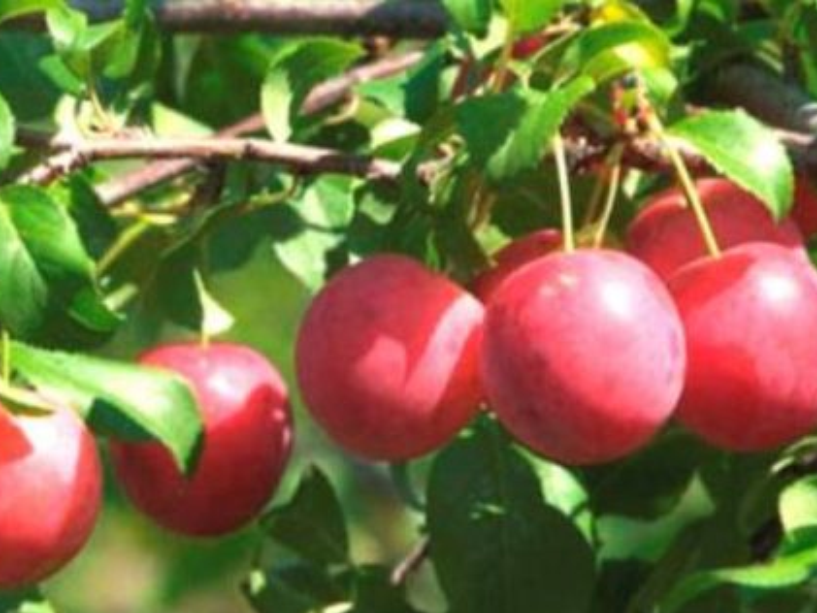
How far from the camera would you say the twig at pixel (204, 154) is? Answer in m. Digits only. -> 0.714
